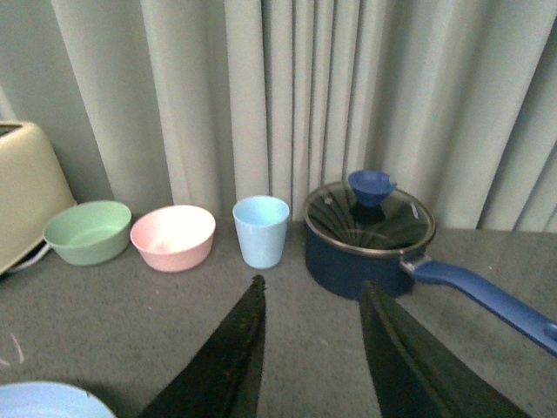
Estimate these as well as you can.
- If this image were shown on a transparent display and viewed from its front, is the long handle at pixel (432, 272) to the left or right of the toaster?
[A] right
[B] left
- [A] right
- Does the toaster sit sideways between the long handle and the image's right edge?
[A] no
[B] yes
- [A] no
